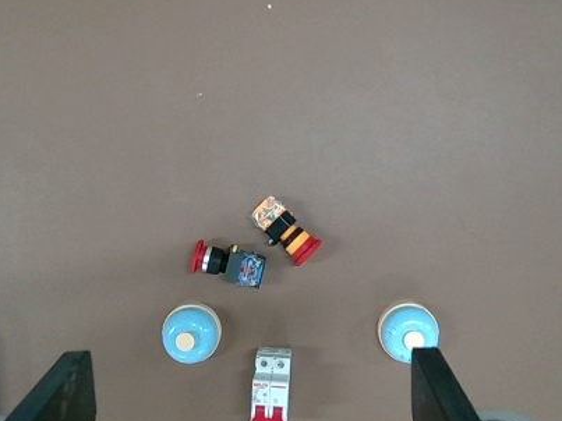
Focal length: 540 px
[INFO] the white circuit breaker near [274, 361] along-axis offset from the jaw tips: 37.4 centimetres.
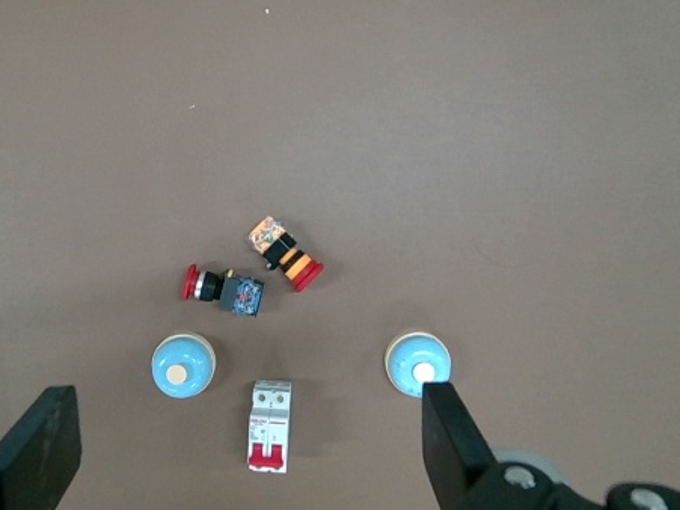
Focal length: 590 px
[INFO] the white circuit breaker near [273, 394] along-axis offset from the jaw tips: 37.4 centimetres.
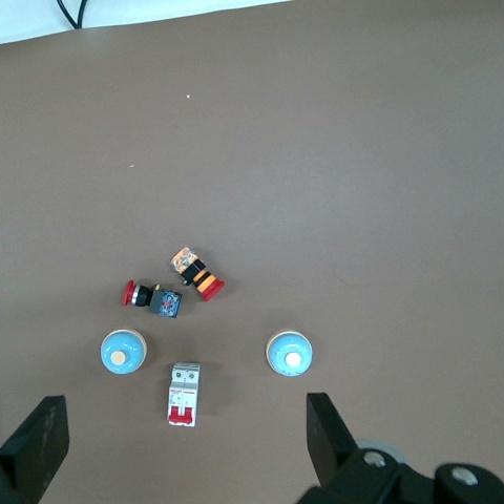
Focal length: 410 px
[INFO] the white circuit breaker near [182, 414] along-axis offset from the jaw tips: 34.2 centimetres.
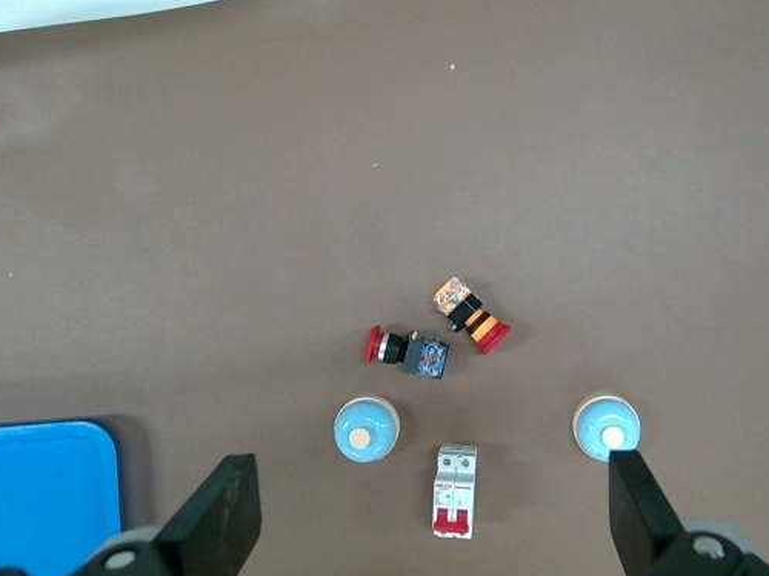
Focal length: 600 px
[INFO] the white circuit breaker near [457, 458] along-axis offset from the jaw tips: 37.3 centimetres.
